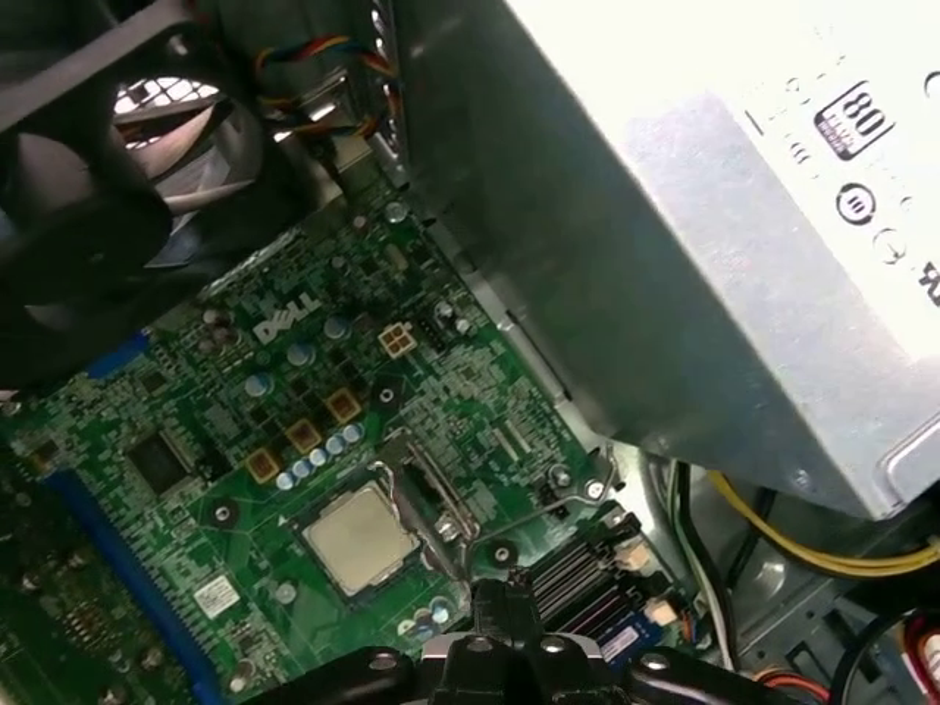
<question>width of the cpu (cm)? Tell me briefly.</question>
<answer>Roughly 3.3 cm.</answer>
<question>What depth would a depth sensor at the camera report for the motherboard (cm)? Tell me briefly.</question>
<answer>Depth: 21.8 cm.</answer>
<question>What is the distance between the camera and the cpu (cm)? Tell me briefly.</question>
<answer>Close to 21.5 cm.</answer>
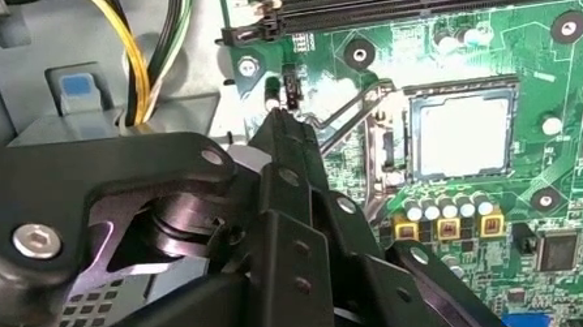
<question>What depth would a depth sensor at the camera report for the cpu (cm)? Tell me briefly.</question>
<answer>Depth: 20.6 cm.</answer>
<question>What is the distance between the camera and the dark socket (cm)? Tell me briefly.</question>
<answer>Close to 21.7 cm.</answer>
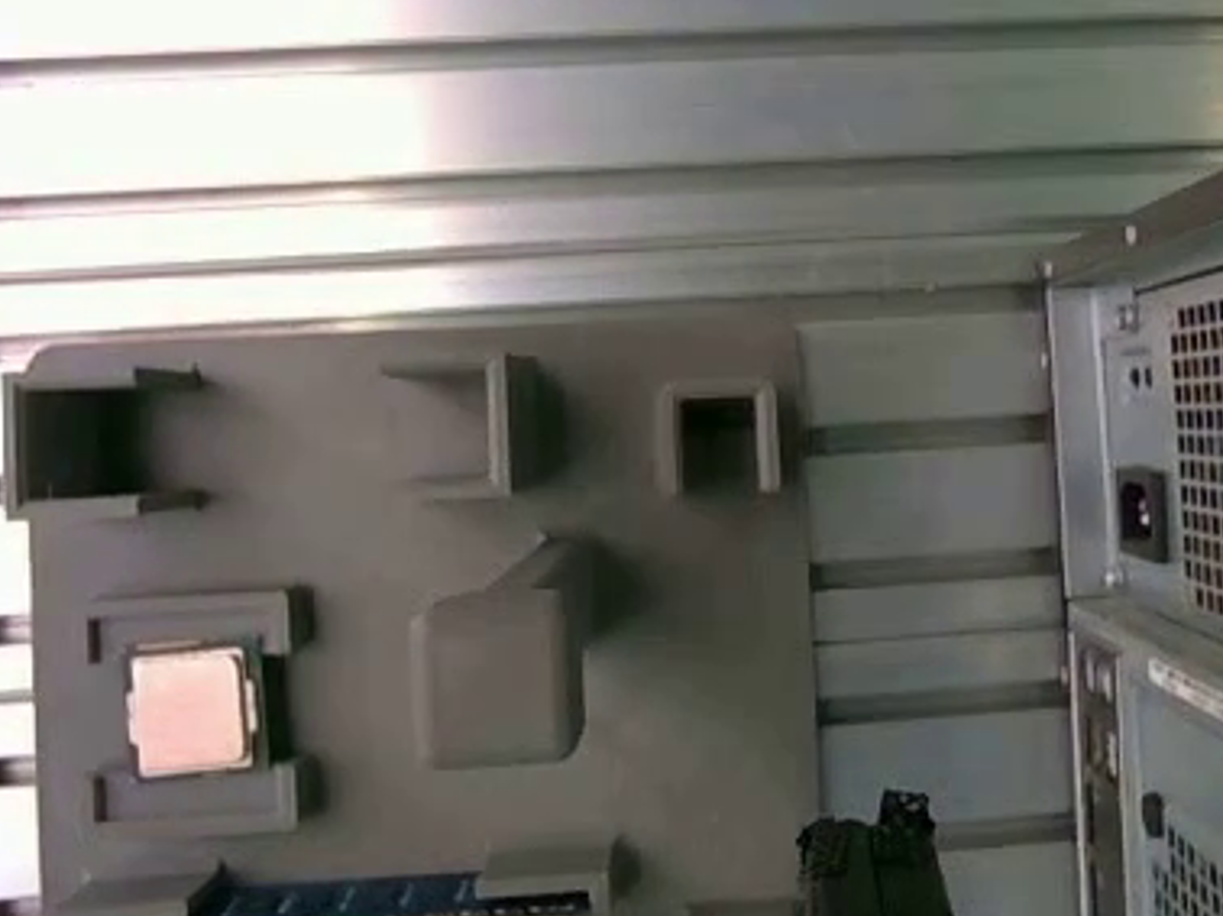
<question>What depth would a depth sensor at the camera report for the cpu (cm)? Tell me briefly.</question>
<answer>Depth: 34.7 cm.</answer>
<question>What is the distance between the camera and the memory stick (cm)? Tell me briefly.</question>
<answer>Close to 34.9 cm.</answer>
